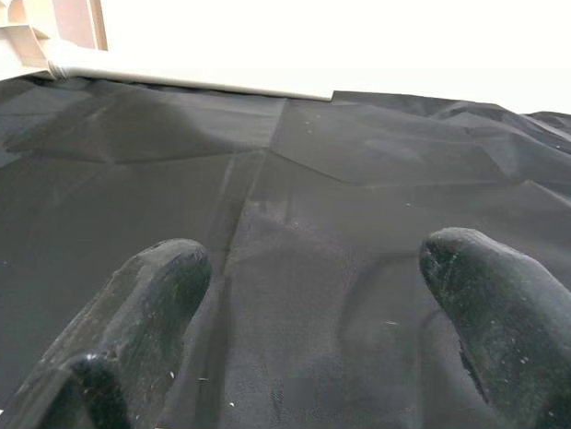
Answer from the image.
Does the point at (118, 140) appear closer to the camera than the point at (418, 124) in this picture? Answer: Yes
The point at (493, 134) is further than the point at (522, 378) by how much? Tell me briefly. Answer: Just about 36.0 cm.
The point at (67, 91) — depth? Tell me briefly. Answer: Depth: 46.1 cm.
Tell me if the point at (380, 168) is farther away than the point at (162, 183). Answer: Yes
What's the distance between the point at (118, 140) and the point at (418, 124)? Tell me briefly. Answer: 34.5 cm
